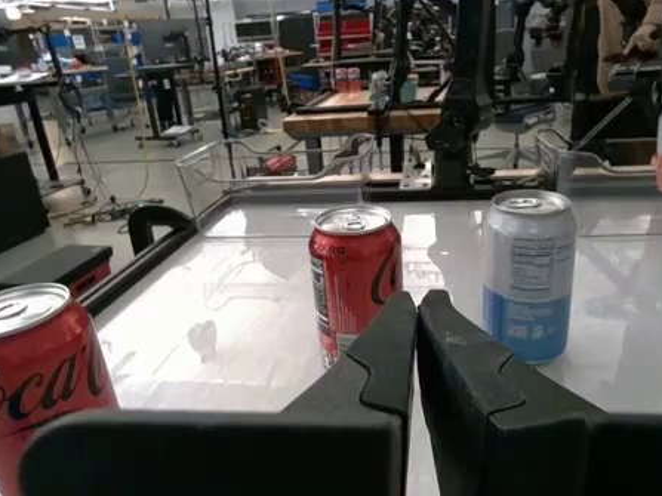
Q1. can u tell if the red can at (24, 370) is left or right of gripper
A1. Left, no doubt.

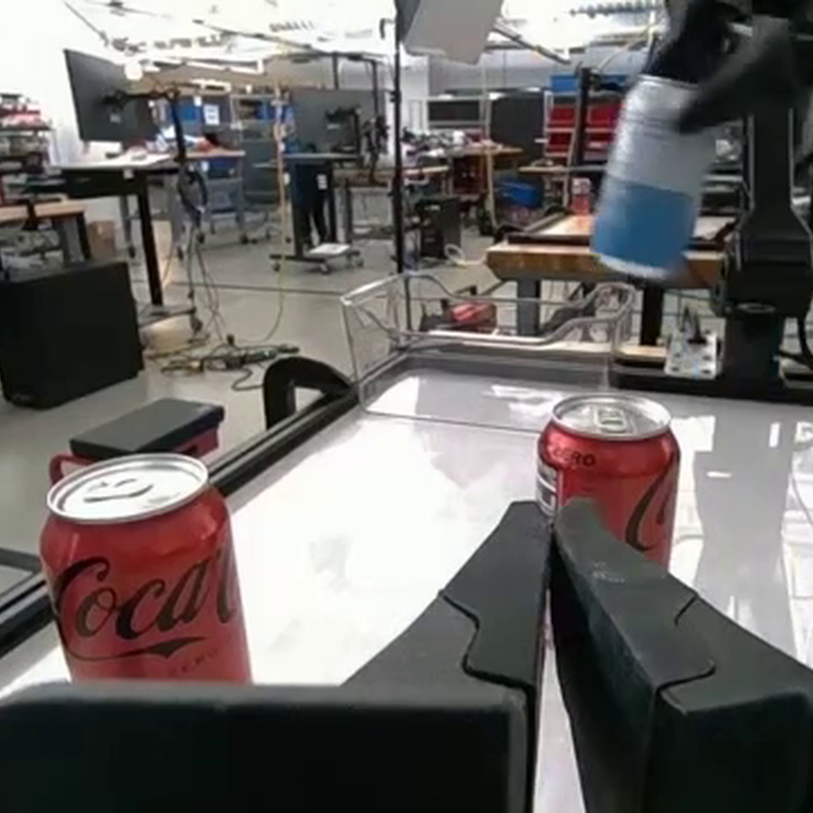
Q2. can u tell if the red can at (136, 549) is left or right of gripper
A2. Left, no doubt.

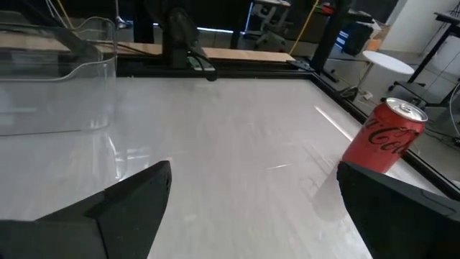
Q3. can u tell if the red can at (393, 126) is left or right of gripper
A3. Right, no doubt.

